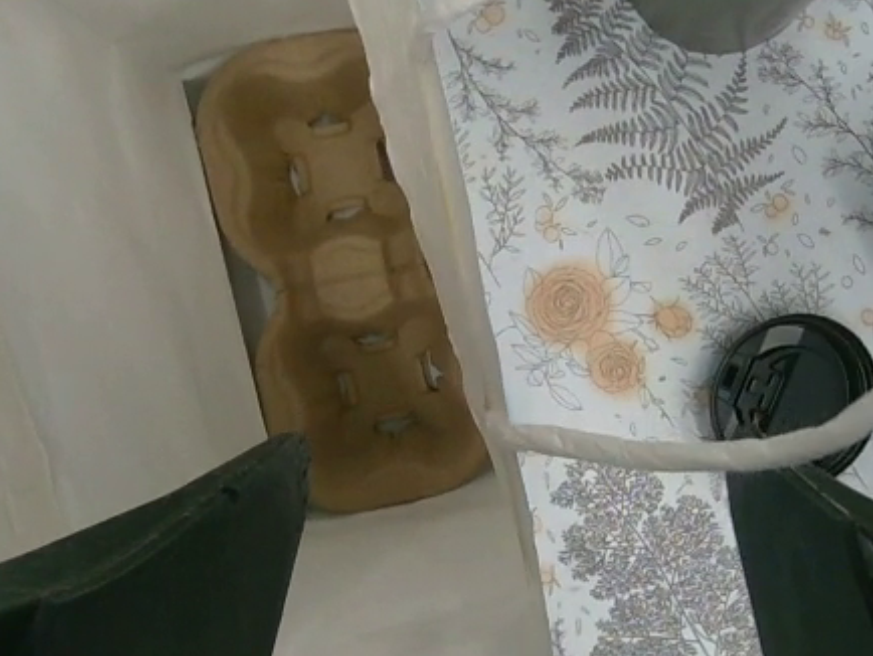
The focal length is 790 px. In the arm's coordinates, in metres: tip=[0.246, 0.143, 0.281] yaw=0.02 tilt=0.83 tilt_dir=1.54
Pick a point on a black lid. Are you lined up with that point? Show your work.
Black lid: at (799, 365)
Spot straight below the gripper: (497, 363)
Offset right in the picture ≈ 0.160 m
Offset up in the picture ≈ 0.000 m
Picture right, in the arm's axes = (cos(yaw), sin(yaw)) = (cos(0.02), sin(0.02)) = (1.000, 0.020)
Picture up, in the arm's axes = (-sin(yaw), cos(yaw)) = (-0.020, 1.000)
Move = offset right × picture right + offset up × picture up = 0.160 × (1.000, 0.020) + 0.000 × (-0.020, 1.000) = (0.160, 0.003) m
Target = tip + move = (0.246, 0.143) + (0.160, 0.003) = (0.406, 0.146) m
Distance to move = √(0.160² + 0.003²) = 0.160 m
Lined up (within 0.02 m)? 0.160 ≥ 0.02, so no
